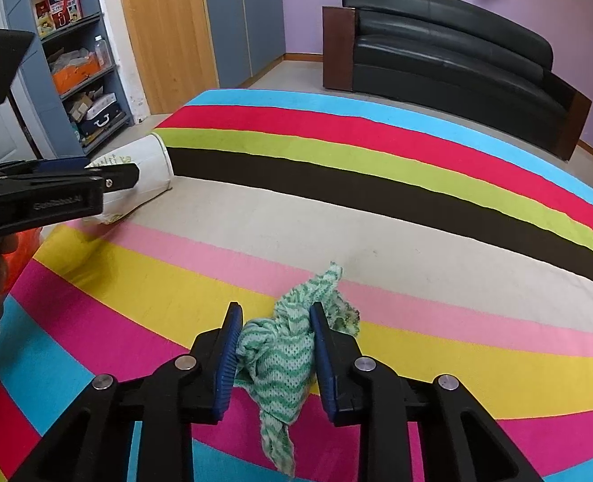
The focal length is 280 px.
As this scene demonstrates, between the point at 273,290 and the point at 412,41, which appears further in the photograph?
the point at 412,41

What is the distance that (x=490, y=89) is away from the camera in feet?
3.629

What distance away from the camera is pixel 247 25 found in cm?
123.6

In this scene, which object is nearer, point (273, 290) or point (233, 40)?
point (273, 290)

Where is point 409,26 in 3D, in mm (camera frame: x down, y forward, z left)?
(-1402, 1293, -771)

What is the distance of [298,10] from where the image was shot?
1.648 meters

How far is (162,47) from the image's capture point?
3.385 ft

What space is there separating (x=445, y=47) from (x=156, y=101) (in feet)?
6.021

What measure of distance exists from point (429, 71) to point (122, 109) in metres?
1.729

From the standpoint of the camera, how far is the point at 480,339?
0.133 m

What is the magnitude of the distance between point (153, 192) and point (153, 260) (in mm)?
64

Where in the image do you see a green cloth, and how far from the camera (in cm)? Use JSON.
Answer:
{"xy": [278, 364], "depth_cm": 9.7}

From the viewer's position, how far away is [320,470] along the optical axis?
9.5 cm

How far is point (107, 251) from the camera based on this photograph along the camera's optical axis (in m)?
0.172

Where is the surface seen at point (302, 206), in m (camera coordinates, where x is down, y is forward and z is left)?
(-0.025, 0.201, -0.004)

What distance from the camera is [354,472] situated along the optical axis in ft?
0.306

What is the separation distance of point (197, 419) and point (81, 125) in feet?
5.028

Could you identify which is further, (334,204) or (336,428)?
(334,204)
